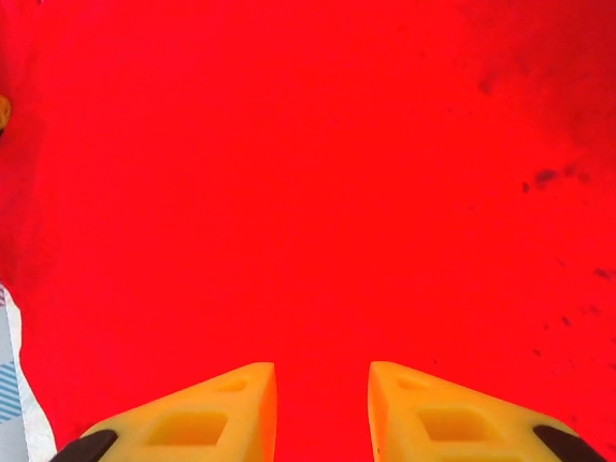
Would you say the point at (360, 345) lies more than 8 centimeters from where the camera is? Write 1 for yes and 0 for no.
1

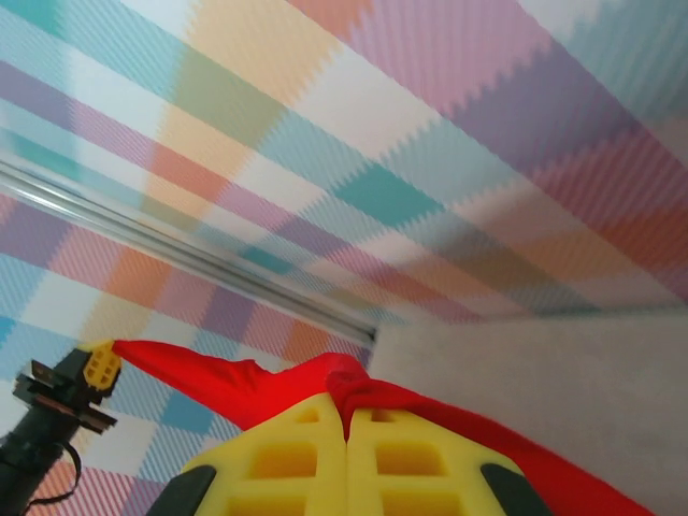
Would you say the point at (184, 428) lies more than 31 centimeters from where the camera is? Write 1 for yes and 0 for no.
1

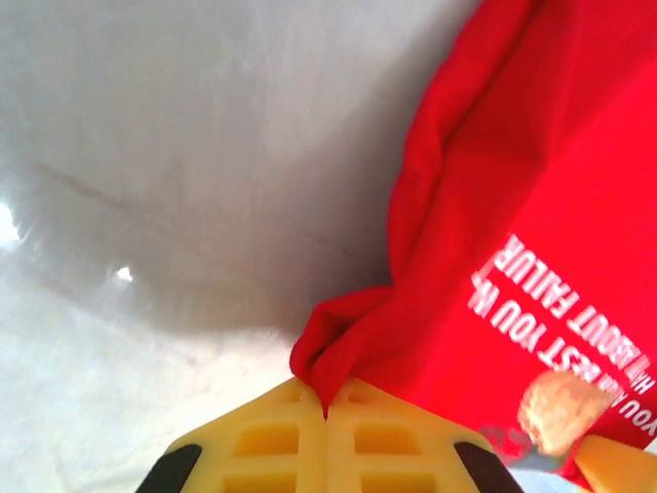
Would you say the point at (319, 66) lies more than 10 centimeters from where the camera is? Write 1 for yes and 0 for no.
0

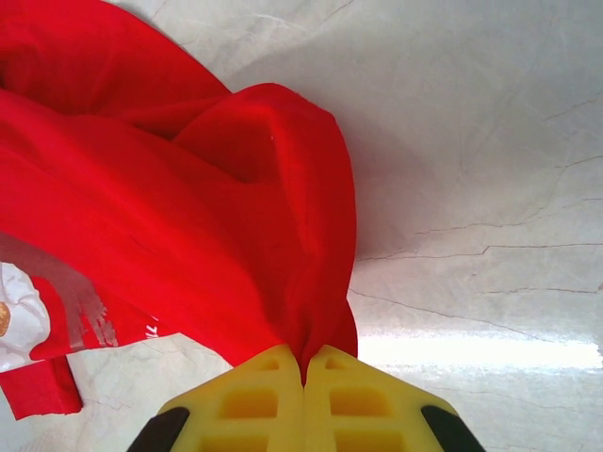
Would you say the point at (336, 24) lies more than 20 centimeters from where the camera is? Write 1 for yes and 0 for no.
0

